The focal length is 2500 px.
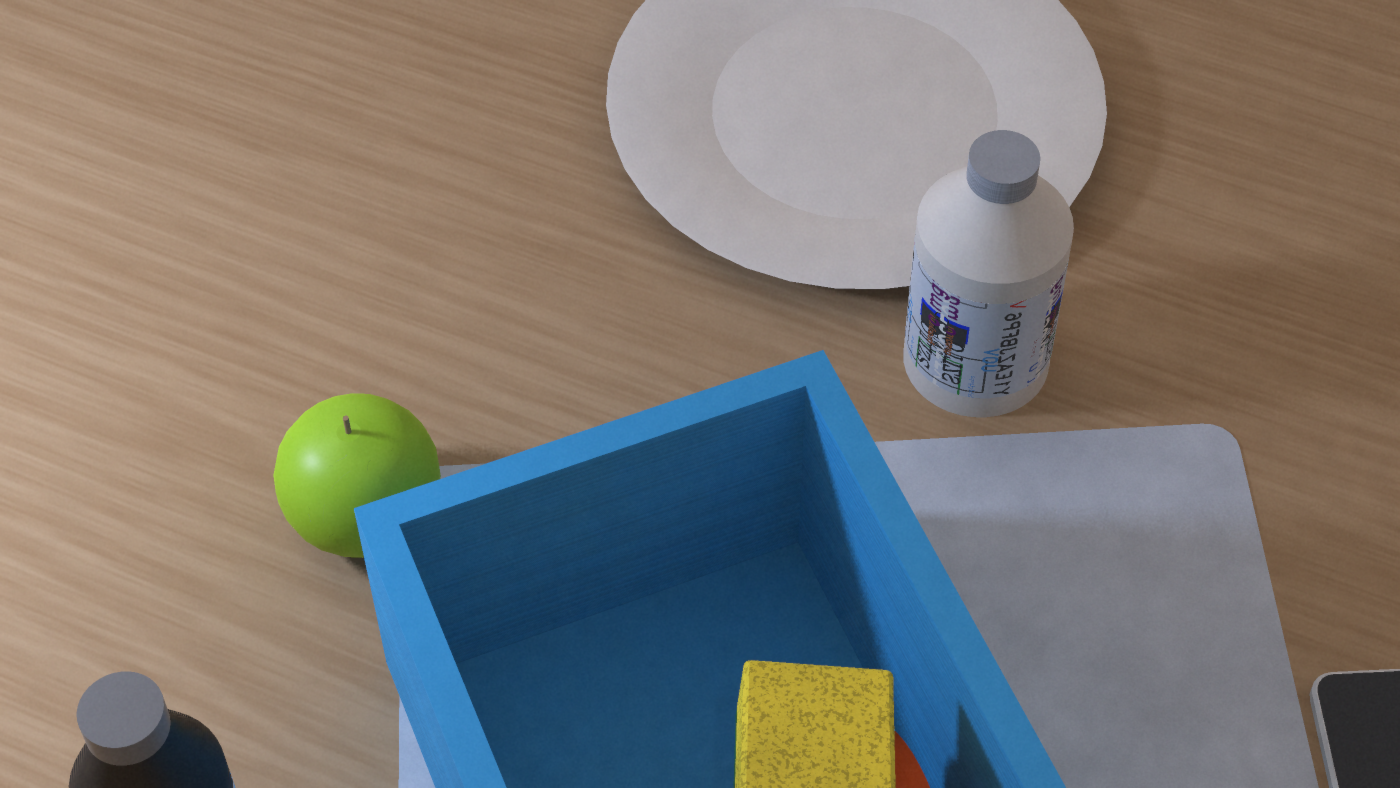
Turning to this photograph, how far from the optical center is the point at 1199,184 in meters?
1.228

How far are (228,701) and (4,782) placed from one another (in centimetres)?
9.7

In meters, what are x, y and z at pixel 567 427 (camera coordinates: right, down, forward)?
(-0.061, 0.015, 1.144)

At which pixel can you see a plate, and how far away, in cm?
(840,119), 124.8 cm

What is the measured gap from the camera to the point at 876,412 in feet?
3.766

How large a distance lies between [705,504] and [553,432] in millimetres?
121

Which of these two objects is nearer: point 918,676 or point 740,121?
point 918,676

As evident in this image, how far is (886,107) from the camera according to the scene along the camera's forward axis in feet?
4.111

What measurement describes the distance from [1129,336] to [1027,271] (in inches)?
4.94

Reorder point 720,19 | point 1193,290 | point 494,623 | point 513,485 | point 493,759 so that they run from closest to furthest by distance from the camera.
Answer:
point 493,759 < point 513,485 < point 494,623 < point 1193,290 < point 720,19

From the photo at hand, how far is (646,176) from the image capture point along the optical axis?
121.2 centimetres

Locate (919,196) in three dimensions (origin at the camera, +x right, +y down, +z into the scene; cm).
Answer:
(10.7, -9.6, 121.9)

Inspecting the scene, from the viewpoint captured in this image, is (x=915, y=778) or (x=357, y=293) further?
(x=357, y=293)

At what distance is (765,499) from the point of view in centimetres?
106.3

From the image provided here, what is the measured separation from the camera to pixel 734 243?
118.9 cm

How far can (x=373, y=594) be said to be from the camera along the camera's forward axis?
1019 mm

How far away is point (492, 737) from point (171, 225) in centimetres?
32.9

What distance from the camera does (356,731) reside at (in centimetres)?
105.3
